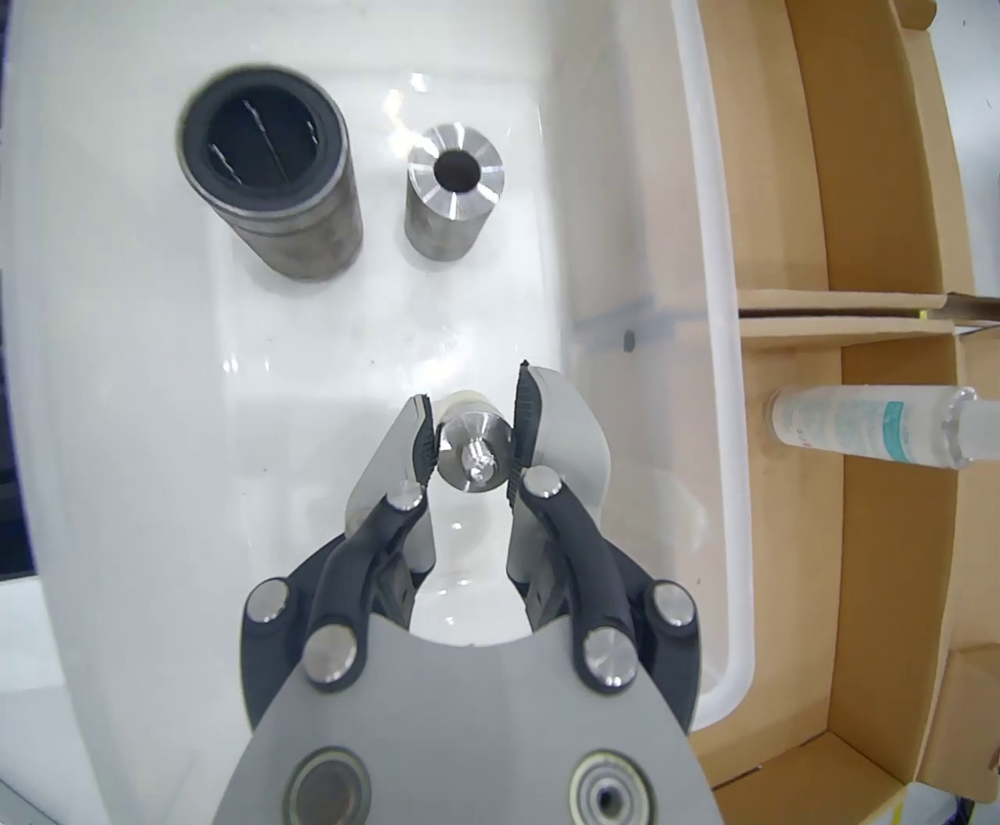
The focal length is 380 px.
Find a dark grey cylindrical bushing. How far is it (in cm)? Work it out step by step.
Pixel: (269, 205)
Edge pixels: (225, 221), (341, 115)
Size in pixels = √((341 - 225)² + (221 - 115)²) = 157 px
Real size ≈ 5.0 cm
Depth = focal length · real size / size in pixels = 380 · 5.0 / 157 = 12.1 cm
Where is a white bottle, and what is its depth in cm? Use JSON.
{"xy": [867, 427], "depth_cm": 17.9}
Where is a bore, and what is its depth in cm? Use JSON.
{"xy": [453, 195], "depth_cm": 14.3}
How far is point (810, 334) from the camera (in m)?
0.161
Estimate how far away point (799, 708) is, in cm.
25.3
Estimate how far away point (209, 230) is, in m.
0.167
